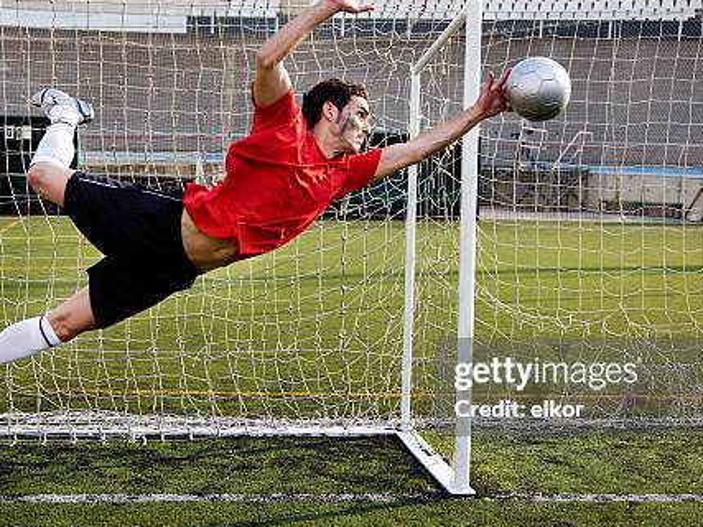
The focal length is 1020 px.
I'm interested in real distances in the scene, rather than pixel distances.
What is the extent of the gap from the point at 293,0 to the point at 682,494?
22.0 metres

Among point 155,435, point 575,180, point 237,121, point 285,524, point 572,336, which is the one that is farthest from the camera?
point 575,180

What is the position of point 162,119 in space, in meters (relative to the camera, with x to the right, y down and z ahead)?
(-3.53, -2.69, 19.01)

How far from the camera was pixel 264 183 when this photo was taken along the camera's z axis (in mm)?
4310

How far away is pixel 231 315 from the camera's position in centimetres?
1106

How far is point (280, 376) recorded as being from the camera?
824cm

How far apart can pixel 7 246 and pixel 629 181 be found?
15.8 meters

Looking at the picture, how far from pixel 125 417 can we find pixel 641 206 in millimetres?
19553

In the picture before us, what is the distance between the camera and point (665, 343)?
9.72m

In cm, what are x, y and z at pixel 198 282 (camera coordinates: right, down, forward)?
(-190, 24, 1266)

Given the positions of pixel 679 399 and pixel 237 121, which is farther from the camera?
pixel 237 121

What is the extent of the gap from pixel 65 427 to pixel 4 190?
1122 cm

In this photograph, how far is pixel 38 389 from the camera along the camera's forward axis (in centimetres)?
717

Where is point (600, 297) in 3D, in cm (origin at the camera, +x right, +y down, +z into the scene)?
(305, 41, 1253)

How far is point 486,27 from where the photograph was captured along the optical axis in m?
29.5

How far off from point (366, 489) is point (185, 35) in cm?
1891

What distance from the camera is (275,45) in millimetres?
3822

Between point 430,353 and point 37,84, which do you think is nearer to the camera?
point 430,353

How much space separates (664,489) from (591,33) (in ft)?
94.6

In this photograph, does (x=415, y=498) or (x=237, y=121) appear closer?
(x=415, y=498)

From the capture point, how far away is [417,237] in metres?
7.62

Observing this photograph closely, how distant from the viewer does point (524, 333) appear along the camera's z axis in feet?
33.1

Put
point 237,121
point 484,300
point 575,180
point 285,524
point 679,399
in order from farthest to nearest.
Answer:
point 575,180
point 237,121
point 484,300
point 679,399
point 285,524
